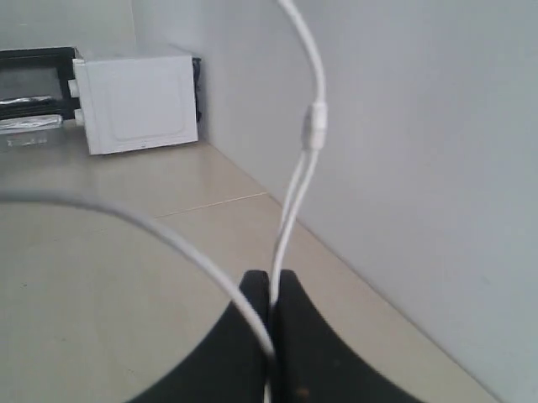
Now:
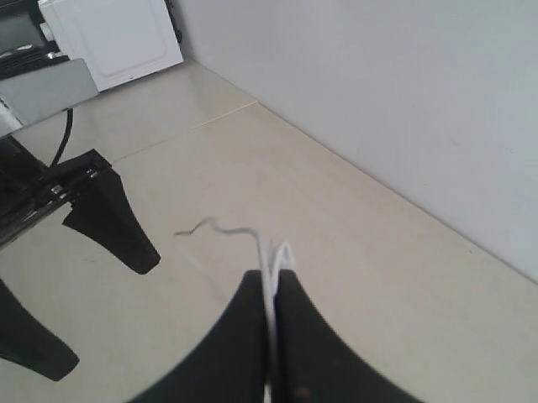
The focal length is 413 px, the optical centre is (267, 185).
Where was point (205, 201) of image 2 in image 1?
[200, 288]
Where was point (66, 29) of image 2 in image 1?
[93, 90]
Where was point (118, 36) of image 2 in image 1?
[141, 106]
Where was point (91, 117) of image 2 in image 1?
[93, 177]
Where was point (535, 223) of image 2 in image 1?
out of view
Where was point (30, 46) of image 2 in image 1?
[47, 97]
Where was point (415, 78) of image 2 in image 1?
[449, 206]
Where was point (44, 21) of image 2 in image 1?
[73, 78]
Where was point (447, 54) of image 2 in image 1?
[490, 191]
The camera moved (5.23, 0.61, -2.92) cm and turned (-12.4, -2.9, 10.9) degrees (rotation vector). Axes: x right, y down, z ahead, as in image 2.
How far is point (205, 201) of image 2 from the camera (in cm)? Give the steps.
Match in image 1: (200, 288)
Lens distortion: small
Without the rotation = (200, 288) rotated by (12.4, 2.9, -10.9) degrees = (235, 205)
Disparity in x = 235 - 205 = 30 px
Pixels from centre = 235 - 267 = -32 px
Depth = (focal length × move right - pixels from centre × move ahead) / disparity = (413 × 5.23 - (-32) × (-2.92)) / 30 = (2159.99 - 93.44) / 30 = 2066.55 / 30 = 68.9 cm
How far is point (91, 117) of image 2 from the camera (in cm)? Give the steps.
Match in image 1: (93, 177)
Lens distortion: small
Without the rotation = (93, 177) rotated by (12.4, 2.9, -10.9) degrees = (107, 119)
Disparity in x = 107 - 91 = 16 px
Pixels from centre = 107 - 267 = -160 px
Depth = (focal length × move right - pixels from centre × move ahead) / disparity = (413 × 5.23 - (-160) × (-2.92)) / 16 = (2159.99 - 467.2) / 16 = 1692.79 / 16 = 105.8 cm
